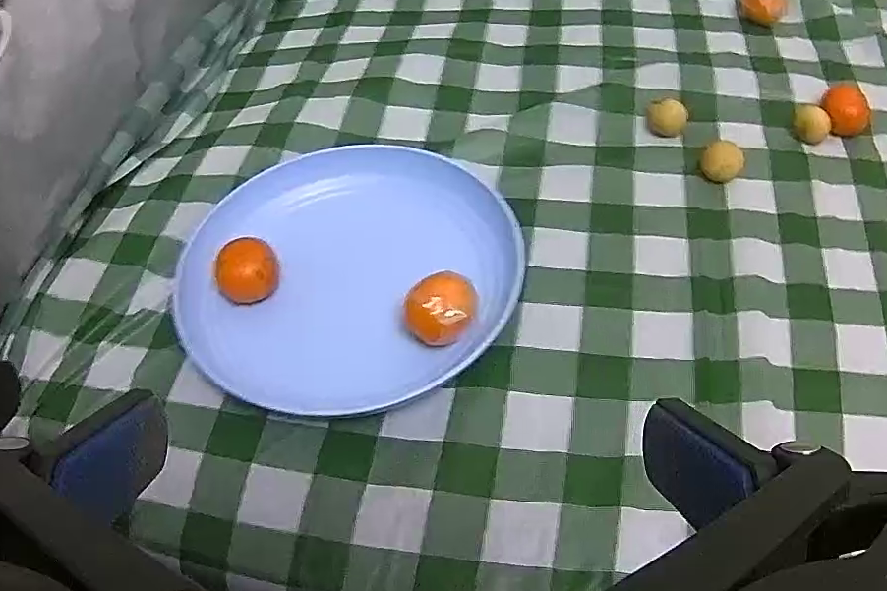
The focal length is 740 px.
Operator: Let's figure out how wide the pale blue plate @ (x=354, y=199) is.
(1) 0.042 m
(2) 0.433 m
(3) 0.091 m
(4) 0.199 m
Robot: 4
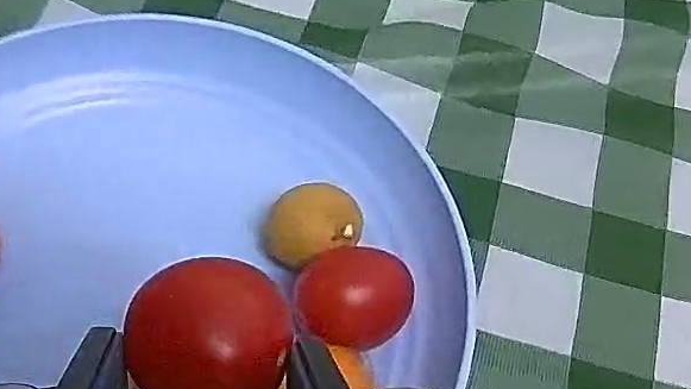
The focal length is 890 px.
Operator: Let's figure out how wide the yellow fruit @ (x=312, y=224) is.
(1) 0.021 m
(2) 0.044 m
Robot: 1
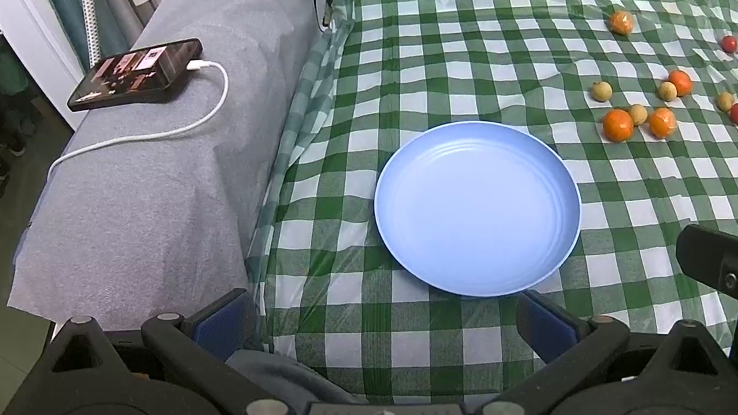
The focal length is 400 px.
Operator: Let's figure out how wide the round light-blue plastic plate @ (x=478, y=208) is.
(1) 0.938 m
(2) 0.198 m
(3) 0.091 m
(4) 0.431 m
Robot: 2
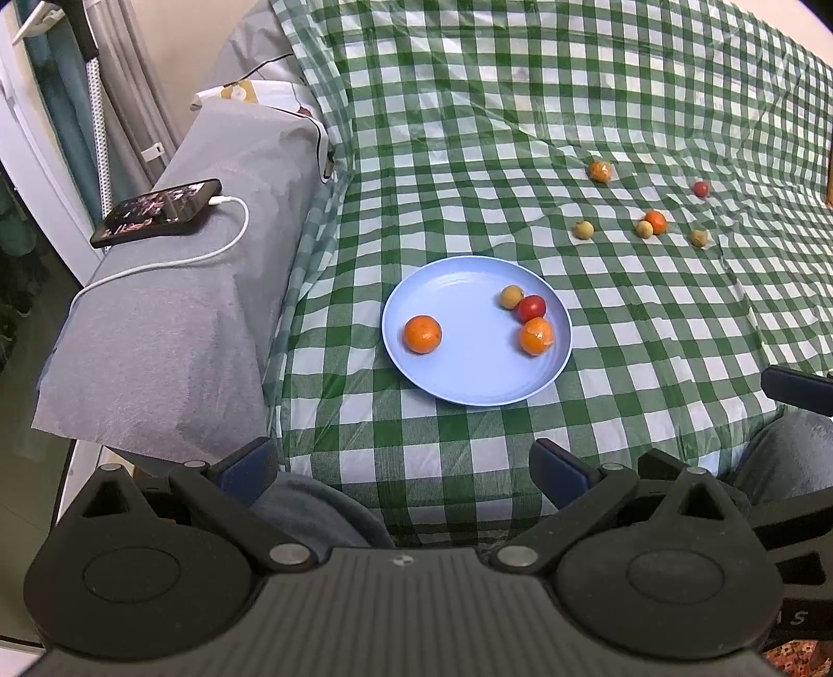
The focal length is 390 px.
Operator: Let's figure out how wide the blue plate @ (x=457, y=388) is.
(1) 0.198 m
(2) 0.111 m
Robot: 1
